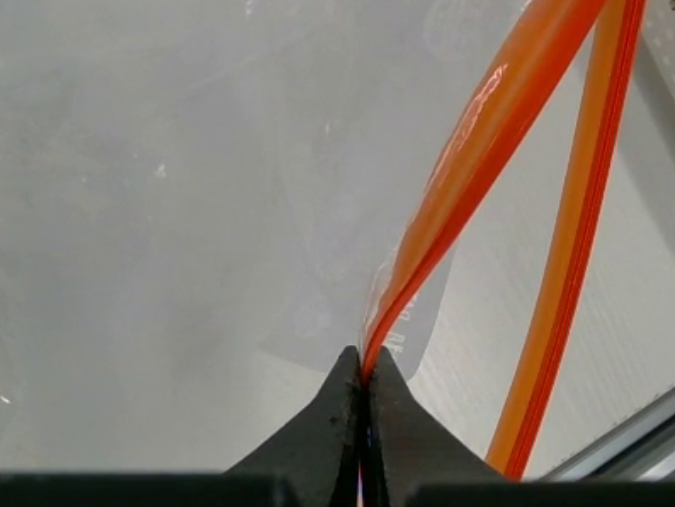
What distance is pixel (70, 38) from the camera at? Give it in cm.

29.6

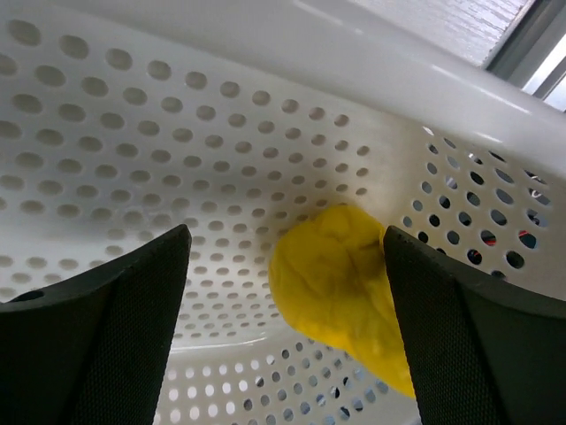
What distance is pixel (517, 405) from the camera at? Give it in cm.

6.4

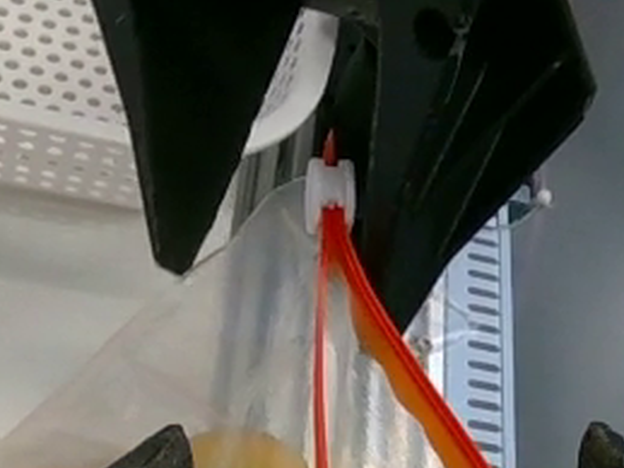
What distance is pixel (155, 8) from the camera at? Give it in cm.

20.5

